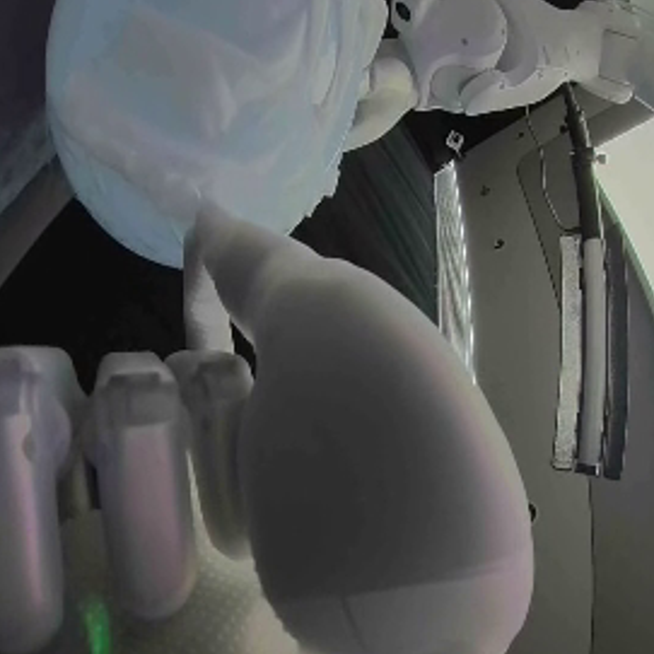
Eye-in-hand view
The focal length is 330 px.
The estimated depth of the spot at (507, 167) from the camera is 76.7 inches.
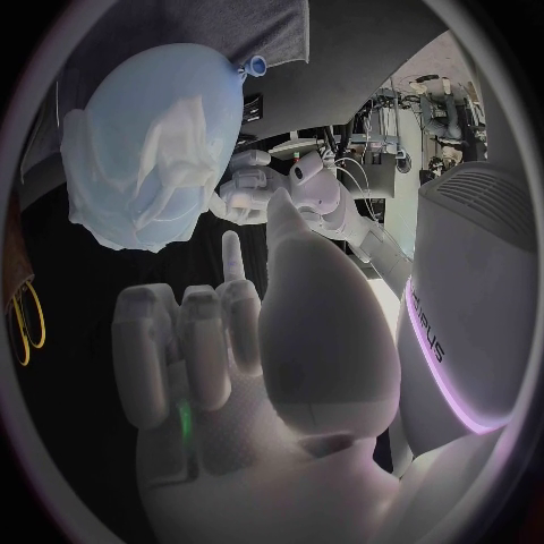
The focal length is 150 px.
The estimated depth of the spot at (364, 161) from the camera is 36.4 inches.
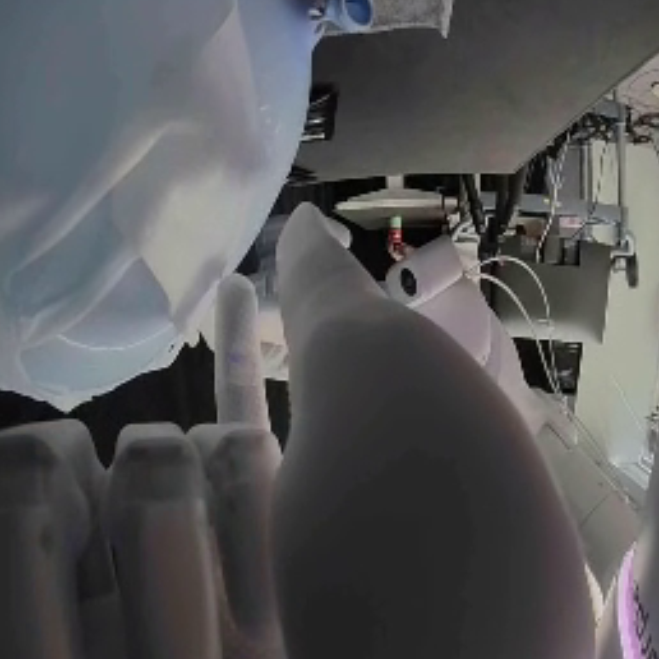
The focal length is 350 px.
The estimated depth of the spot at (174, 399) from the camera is 41.8 inches.
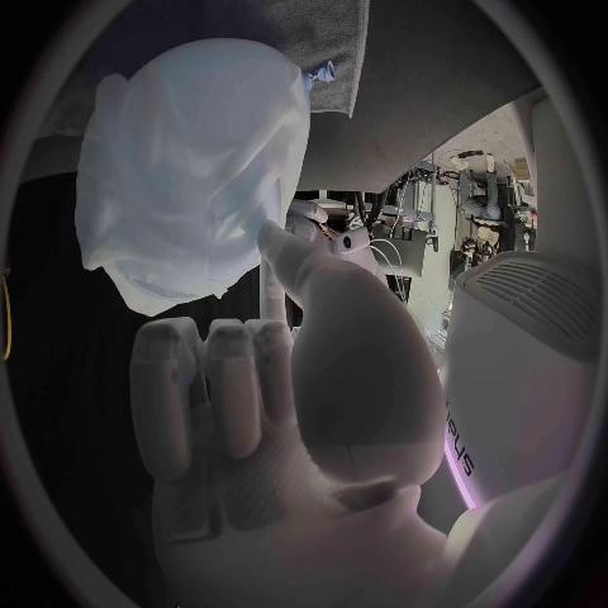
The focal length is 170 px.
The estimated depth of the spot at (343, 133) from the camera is 8.8 inches.
